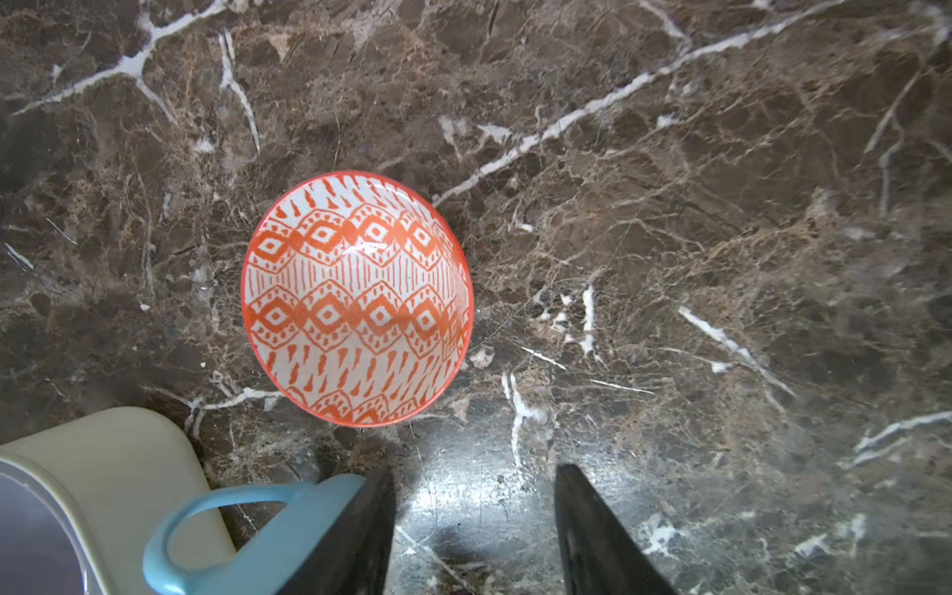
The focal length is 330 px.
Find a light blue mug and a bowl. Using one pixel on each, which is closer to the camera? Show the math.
Light blue mug: at (266, 563), depth ≈ 16.1 cm
Bowl: at (355, 273), depth ≈ 21.0 cm
Comparison: 16.1 < 21.0
Closer to the camera: light blue mug
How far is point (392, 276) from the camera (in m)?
0.210
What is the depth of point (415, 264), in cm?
20.5
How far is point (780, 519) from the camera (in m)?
0.209
